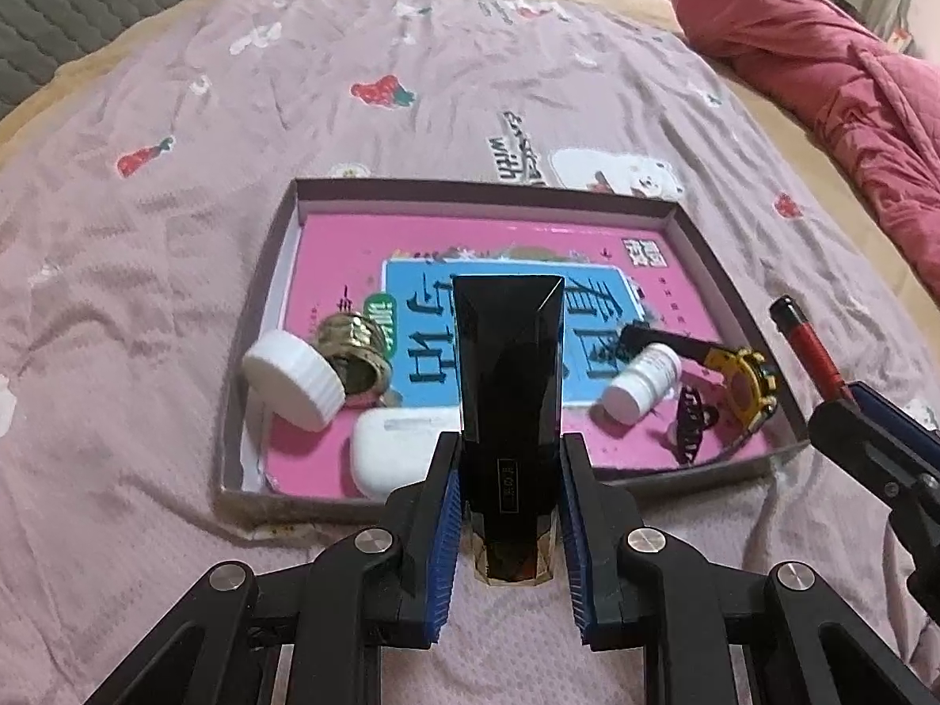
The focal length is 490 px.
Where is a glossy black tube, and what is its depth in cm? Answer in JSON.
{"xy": [510, 380], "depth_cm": 9.8}
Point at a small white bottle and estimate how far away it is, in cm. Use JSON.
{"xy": [639, 384], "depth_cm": 24.9}
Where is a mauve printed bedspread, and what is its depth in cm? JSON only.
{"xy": [405, 95], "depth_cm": 47.7}
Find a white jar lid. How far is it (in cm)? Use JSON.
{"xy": [294, 376], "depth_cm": 18.8}
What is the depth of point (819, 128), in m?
0.78
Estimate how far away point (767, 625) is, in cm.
6.2
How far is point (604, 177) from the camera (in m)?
0.46
